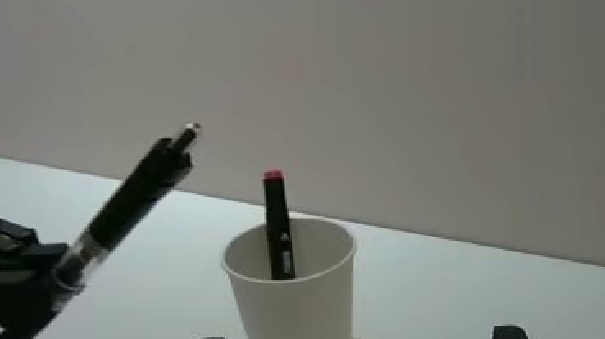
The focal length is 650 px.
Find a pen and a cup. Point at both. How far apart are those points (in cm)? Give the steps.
Pen: pixel (277, 223), depth ≈ 44.9 cm
Cup: pixel (297, 318), depth ≈ 39.8 cm
Gap across the image ≈ 5.7 cm
Depth gap = 44.9 - 39.8 = 5.1 cm
Distance = √(gap across the image² + depth gap²) = √(5.7² + 5.1²) = 7.6 cm
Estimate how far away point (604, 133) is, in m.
0.532
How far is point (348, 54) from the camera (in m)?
0.623
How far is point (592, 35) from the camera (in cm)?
50.7
